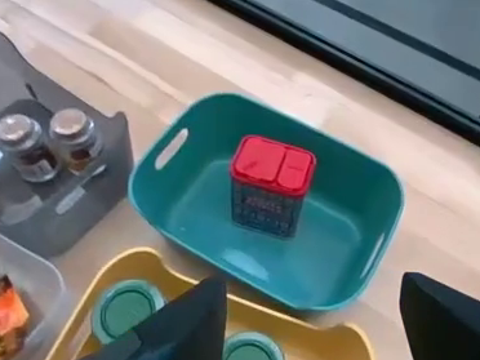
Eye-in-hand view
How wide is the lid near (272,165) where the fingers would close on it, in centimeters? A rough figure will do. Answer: 4 centimetres
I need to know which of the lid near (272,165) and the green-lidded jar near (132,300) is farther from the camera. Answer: The lid
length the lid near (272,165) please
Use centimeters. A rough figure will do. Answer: 7 centimetres
